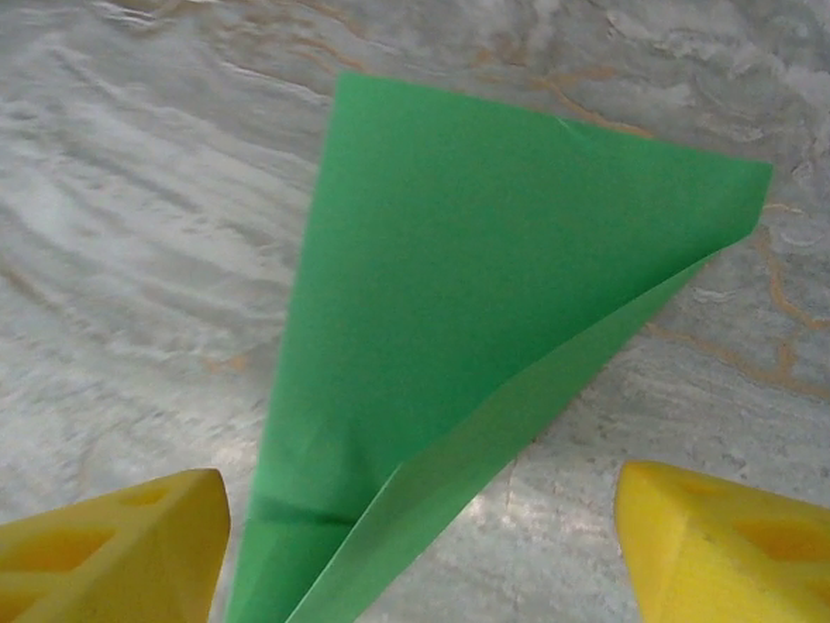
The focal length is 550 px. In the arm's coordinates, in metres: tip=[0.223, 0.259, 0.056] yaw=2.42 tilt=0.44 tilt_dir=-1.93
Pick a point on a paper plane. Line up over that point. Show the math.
Paper plane: at (443, 313)
Going straight down, the gripper lands at: (443, 438)
Error right in the image ≈ 0.000 m
Error up in the image ≈ 0.028 m
Image right, in the arm's axes = (cos(yaw), sin(yaw)) = (cos(2.42), sin(2.42)) = (-0.751, 0.661)
Image up, in the arm's axes = (-sin(yaw), cos(yaw)) = (-0.661, -0.751)
Move = error right * image right + error up * image up = 0.000 * (-0.751, 0.661) + 0.028 * (-0.661, -0.751) = (-0.019, -0.021) m
Goal = tip + move = (0.223, 0.259) + (-0.019, -0.021) = (0.204, 0.238) m
Length of the move = sqrt((-0.019)^2 + (-0.021)^2) = 0.028 m
Lined up already (within 0.02 m)? 0.028 >= 0.02, so no
